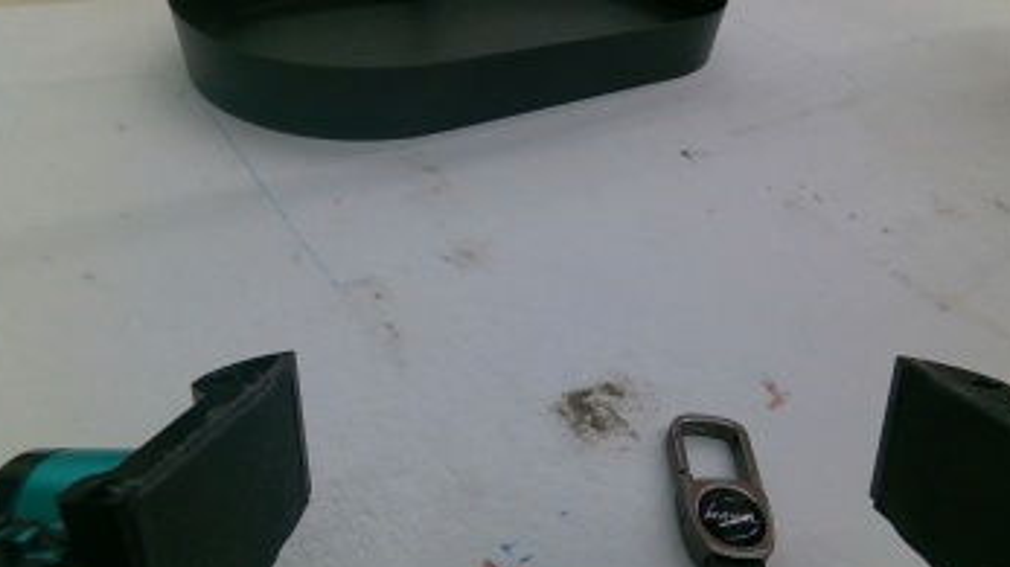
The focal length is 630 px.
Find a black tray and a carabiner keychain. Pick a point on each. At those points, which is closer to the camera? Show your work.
Black tray: at (333, 68), depth ≈ 23.4 cm
Carabiner keychain: at (720, 504), depth ≈ 15.0 cm
Compare the depths: 15.0 < 23.4
Answer: carabiner keychain
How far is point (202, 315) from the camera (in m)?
0.18
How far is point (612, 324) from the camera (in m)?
0.20
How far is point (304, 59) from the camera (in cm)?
30.0
